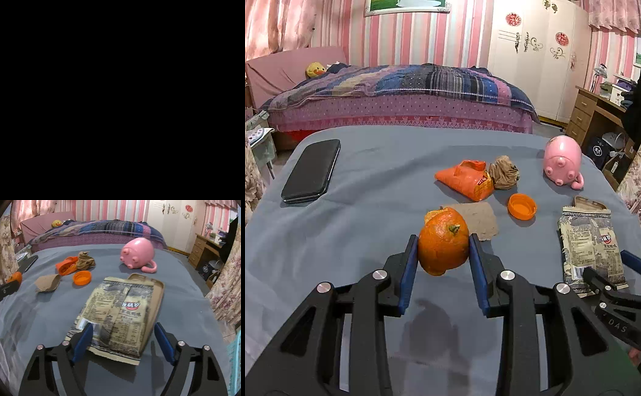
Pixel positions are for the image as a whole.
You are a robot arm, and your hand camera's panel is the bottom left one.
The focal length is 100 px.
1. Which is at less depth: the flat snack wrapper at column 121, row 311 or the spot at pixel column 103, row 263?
The flat snack wrapper at column 121, row 311.
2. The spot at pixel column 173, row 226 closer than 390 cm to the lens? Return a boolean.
True
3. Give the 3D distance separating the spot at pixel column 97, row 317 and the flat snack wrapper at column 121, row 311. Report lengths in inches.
Approx. 1.2 in.
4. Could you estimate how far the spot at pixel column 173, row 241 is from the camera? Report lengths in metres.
Approx. 1.929 m.
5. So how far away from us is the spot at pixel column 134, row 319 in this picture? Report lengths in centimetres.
Approx. 11.1 cm.
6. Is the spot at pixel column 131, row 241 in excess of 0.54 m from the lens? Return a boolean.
False
